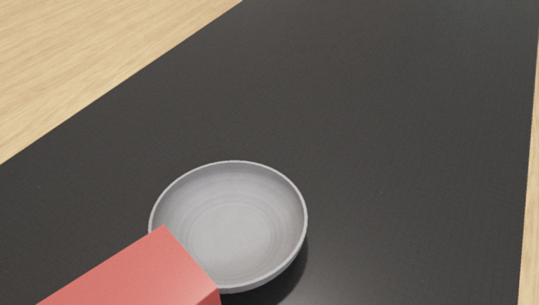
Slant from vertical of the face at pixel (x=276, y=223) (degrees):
66
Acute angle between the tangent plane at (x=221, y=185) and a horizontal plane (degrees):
40
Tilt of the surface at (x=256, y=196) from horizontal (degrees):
30
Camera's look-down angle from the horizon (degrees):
43
